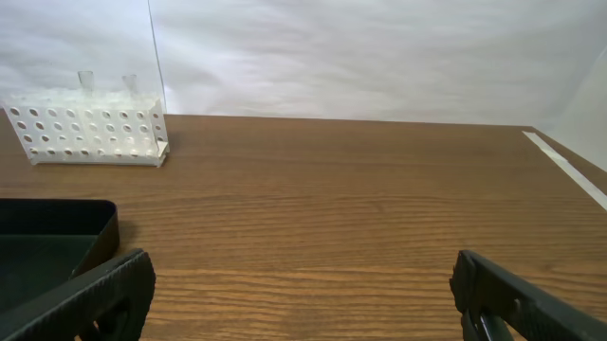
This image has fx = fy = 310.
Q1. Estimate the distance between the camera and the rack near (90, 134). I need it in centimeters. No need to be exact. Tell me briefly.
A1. Estimated at 42 cm.

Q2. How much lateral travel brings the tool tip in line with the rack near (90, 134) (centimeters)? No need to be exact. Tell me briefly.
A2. Should be 31 cm to the left.

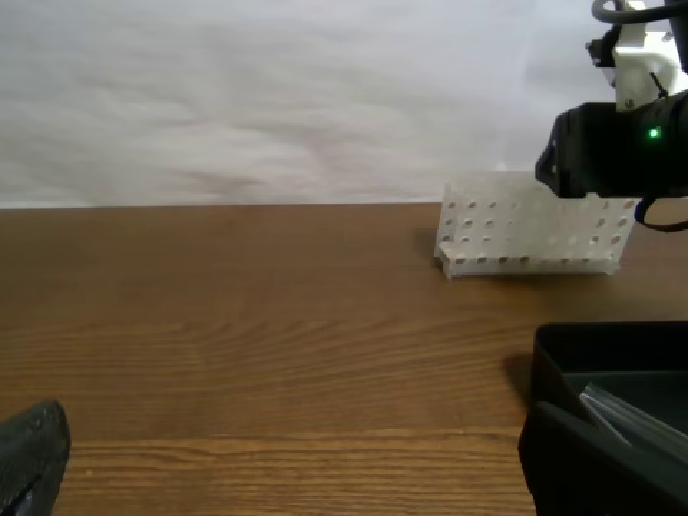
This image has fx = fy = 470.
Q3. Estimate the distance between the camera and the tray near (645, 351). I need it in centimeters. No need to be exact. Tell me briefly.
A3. Estimated at 34 cm.

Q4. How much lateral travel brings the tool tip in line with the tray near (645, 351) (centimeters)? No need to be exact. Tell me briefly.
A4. Should be 26 cm to the right.

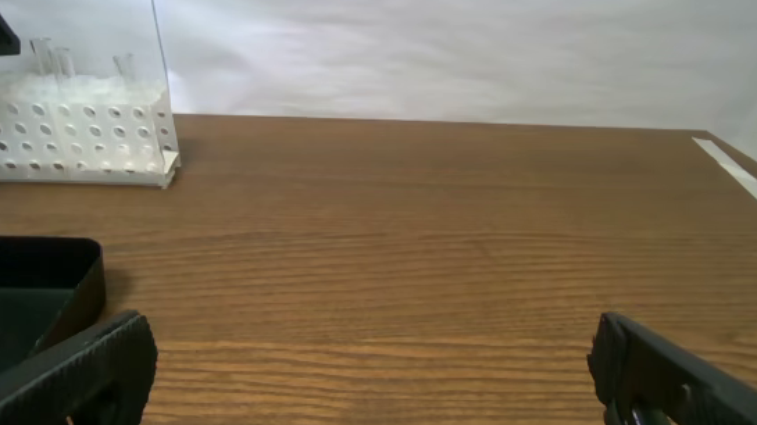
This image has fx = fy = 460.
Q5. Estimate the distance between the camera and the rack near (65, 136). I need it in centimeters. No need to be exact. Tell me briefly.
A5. Estimated at 41 cm.

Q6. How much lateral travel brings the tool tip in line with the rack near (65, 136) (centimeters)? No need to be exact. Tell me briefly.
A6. Should be 30 cm to the left.

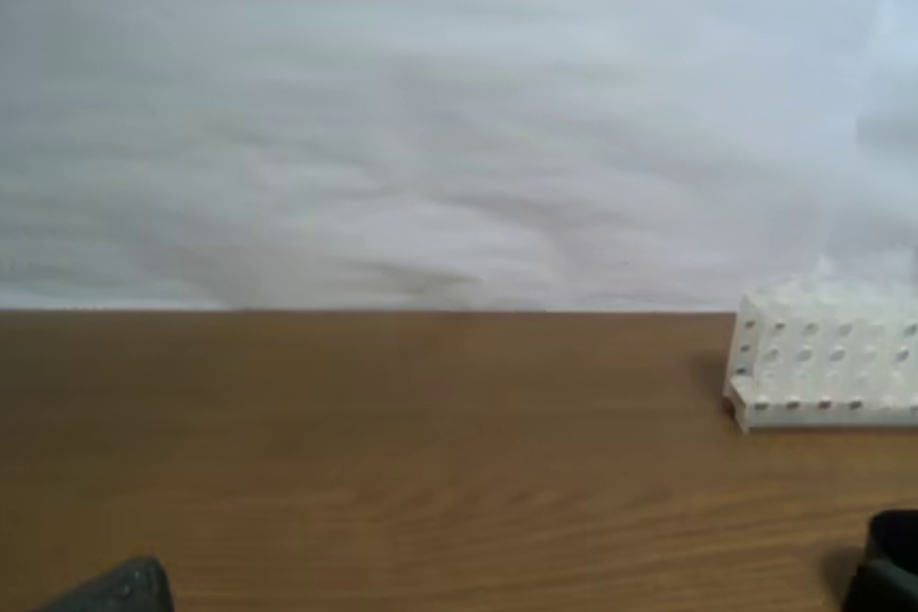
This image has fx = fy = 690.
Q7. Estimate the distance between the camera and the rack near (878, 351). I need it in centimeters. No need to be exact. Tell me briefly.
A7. Estimated at 45 cm.

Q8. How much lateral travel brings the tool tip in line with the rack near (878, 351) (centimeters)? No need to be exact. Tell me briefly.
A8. Should be 24 cm to the right.

